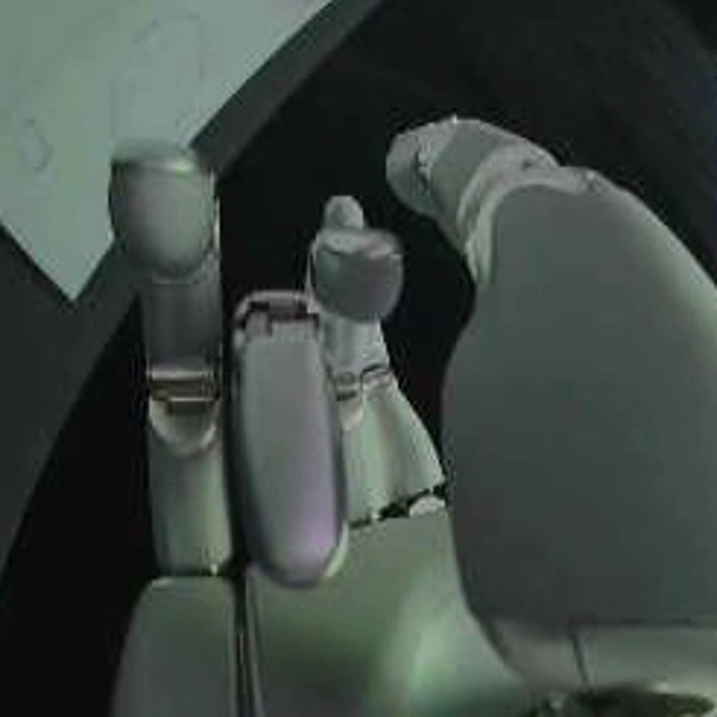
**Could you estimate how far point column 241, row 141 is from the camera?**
317 millimetres

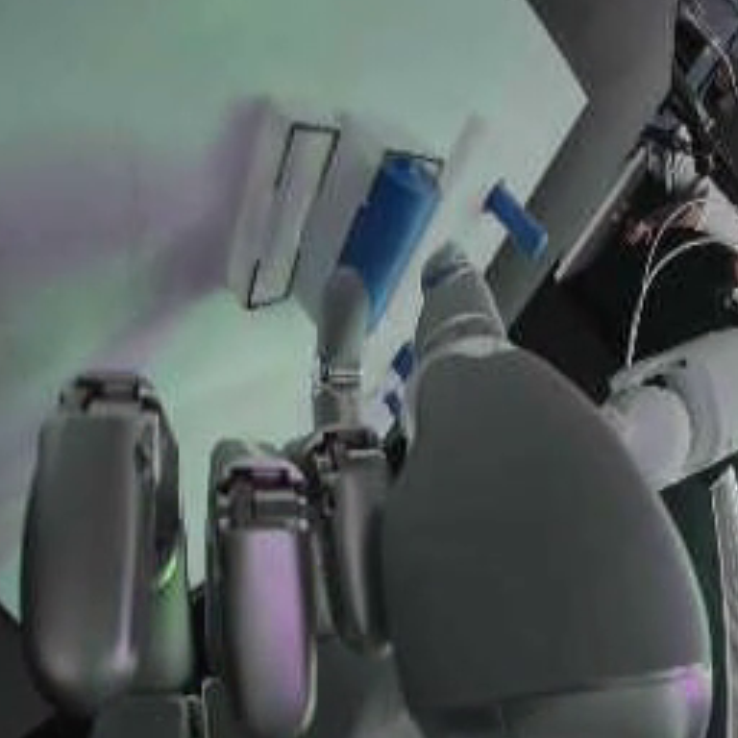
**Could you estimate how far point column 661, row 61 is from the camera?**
344 millimetres

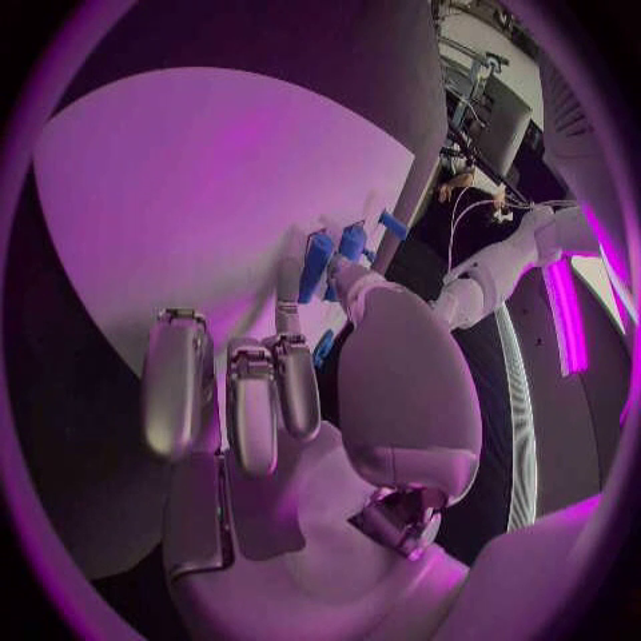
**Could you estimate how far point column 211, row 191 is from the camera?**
59 millimetres

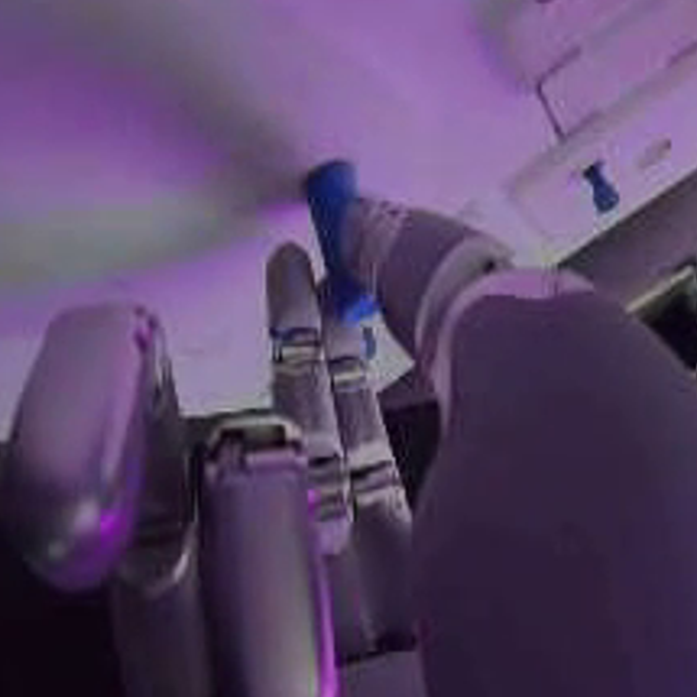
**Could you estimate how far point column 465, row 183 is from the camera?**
189 millimetres

